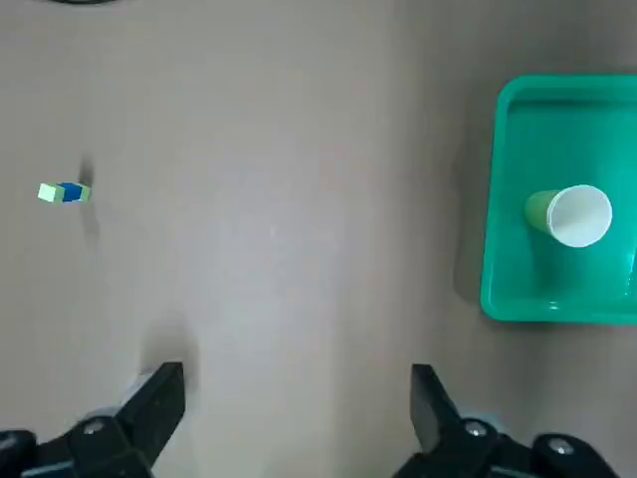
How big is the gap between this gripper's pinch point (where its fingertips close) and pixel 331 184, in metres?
0.429

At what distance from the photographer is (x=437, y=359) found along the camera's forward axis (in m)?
0.602

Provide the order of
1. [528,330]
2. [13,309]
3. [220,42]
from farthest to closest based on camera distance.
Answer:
[13,309], [528,330], [220,42]

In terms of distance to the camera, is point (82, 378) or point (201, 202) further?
point (82, 378)

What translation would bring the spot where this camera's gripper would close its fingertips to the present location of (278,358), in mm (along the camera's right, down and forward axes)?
(-59, 132, 461)

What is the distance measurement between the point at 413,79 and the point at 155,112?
0.369 m

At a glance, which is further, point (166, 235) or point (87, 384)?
point (87, 384)

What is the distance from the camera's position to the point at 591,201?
454mm

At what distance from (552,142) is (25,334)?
2.849 feet

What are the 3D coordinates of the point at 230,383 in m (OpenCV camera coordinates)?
(-0.147, 0.228, 0.630)

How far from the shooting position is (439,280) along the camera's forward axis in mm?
579

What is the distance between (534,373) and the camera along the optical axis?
23.50 inches

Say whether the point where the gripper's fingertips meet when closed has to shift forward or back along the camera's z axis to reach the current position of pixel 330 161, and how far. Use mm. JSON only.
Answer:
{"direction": "forward", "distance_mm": 400}

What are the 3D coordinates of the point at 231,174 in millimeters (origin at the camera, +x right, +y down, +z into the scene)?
(-130, -103, 567)

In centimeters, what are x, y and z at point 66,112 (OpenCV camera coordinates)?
(-37.4, -19.5, 56.3)

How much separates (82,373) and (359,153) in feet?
1.903

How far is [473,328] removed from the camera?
58.9 cm

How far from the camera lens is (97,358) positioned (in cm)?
63.6

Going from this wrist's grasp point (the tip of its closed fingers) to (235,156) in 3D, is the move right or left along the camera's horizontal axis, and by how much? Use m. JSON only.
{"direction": "left", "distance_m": 0.115}

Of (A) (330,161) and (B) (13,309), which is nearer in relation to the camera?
(A) (330,161)

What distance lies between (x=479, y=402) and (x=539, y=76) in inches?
19.02

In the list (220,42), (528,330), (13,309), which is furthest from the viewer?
(13,309)

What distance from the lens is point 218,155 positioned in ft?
1.847

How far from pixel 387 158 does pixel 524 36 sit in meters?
0.239

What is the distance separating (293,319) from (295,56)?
0.384 metres

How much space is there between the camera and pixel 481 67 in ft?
1.708

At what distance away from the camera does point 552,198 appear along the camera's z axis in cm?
45.8
